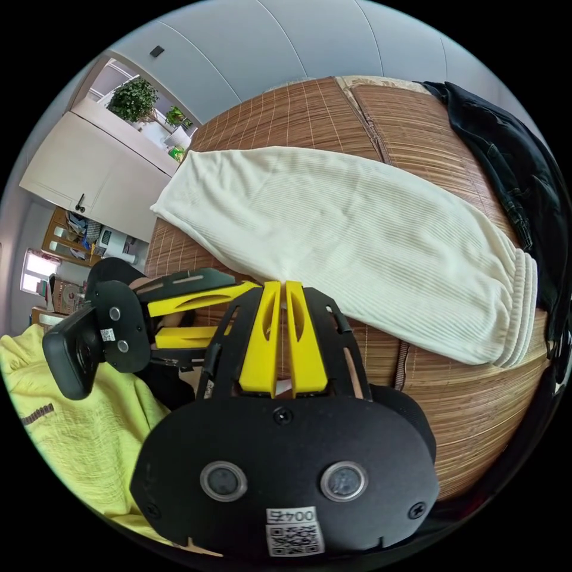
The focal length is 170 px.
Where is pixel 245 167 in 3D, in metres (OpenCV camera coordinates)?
(-0.101, -0.287, 0.321)

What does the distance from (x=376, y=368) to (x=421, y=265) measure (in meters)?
0.154

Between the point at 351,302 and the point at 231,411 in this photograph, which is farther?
the point at 351,302

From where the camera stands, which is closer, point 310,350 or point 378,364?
point 310,350

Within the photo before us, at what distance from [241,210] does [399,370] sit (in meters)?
0.391

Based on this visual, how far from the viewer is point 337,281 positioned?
21.7cm

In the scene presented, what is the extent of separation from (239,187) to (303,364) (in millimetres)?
380

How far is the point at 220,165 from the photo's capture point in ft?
1.187

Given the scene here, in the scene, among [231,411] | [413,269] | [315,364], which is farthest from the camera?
[413,269]

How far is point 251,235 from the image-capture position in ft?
0.930

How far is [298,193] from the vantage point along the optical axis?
26.6 centimetres

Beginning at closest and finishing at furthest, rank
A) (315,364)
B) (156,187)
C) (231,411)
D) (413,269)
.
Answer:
(231,411)
(315,364)
(413,269)
(156,187)

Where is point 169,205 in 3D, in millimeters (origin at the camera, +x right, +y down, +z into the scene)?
(-404, -287, 436)

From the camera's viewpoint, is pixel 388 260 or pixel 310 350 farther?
pixel 388 260

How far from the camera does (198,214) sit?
1.172ft

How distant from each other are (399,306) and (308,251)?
15.0cm

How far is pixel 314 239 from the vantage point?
247 millimetres

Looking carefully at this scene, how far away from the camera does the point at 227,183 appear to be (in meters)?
0.336

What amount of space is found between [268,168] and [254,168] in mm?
38

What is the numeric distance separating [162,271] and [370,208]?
0.543 metres

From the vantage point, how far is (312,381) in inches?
2.38

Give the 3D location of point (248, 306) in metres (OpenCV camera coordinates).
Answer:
(-0.024, 0.009, 0.094)

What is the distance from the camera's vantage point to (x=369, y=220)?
0.216m
